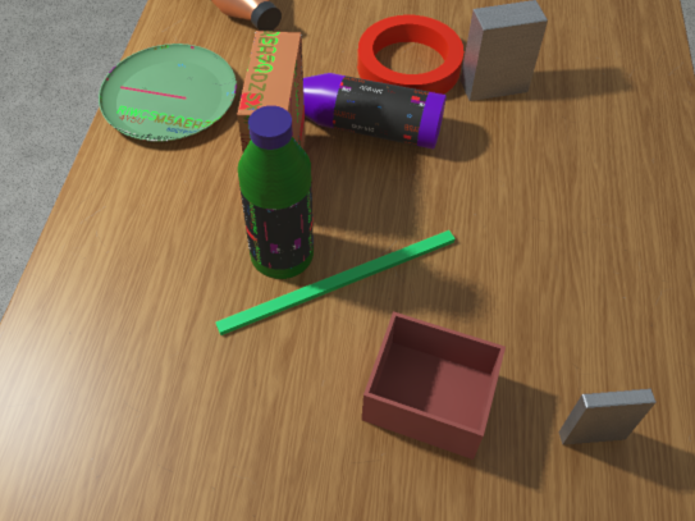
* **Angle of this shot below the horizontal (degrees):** 56
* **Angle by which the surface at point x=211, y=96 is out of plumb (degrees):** 90
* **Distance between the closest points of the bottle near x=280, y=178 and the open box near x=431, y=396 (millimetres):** 94
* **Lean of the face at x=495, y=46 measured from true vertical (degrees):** 0
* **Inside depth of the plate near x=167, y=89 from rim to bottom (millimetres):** 11
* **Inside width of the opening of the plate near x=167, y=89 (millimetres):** 135
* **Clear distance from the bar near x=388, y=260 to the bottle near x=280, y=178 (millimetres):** 16
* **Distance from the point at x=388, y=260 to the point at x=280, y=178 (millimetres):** 145
